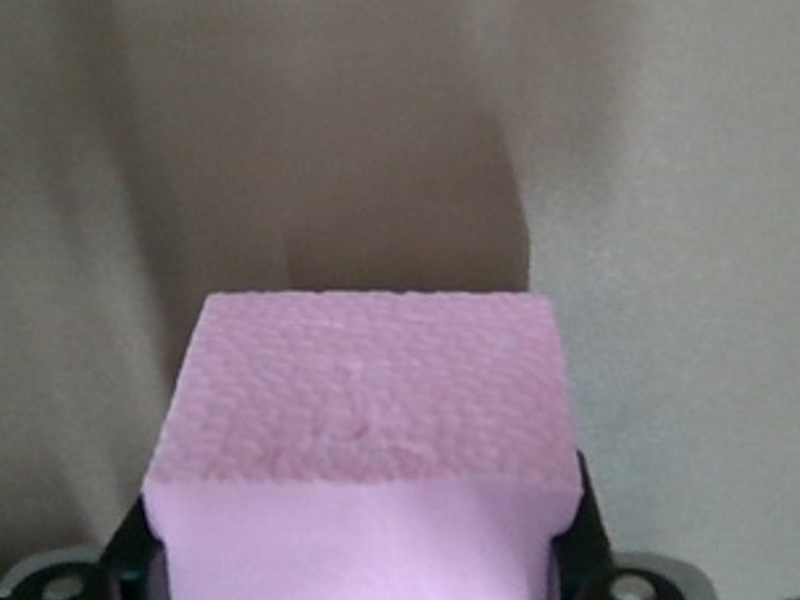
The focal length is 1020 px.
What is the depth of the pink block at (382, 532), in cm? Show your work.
Physical size: about 5.0 cm
Opposite edges: (159, 532), (556, 532)
Size in pixels = 556 - 159 = 397 px
Distance from the camera = focal length * physical size / size in pixels = 1020 * 5.0 / 397 = 12.8 cm
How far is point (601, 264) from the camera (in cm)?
19.0
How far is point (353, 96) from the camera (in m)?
0.176
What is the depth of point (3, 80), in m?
0.172
